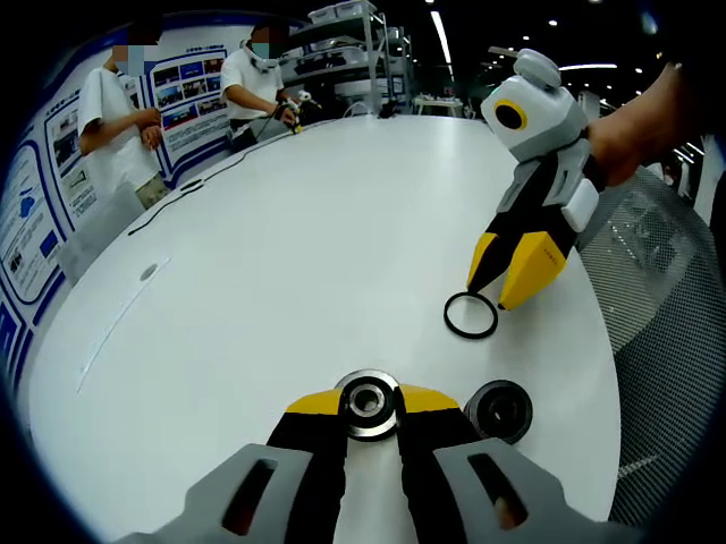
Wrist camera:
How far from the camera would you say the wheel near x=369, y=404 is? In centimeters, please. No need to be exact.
around 12 cm
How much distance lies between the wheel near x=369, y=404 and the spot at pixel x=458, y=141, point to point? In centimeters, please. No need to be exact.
around 74 cm
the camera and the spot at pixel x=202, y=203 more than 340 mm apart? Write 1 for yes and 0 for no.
1
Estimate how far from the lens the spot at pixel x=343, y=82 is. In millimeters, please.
around 2098 mm
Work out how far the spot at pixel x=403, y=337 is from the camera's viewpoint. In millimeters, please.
around 167 mm
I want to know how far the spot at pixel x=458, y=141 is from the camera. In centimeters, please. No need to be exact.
around 61 cm
